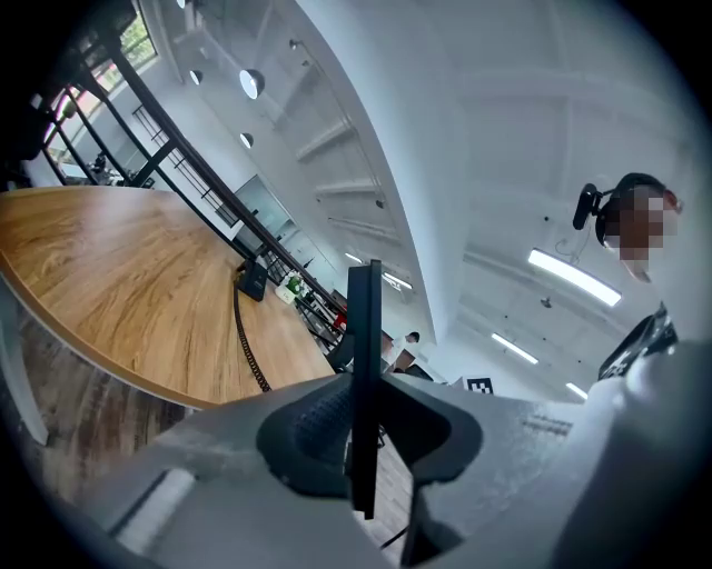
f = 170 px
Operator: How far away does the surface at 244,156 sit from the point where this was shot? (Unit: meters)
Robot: 3.932
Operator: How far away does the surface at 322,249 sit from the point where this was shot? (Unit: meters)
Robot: 6.517
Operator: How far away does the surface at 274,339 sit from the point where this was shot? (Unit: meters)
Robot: 0.522
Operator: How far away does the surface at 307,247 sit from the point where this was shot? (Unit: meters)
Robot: 6.260
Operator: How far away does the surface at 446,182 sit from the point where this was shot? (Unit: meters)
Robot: 1.912
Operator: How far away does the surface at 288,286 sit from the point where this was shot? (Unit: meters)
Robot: 0.987
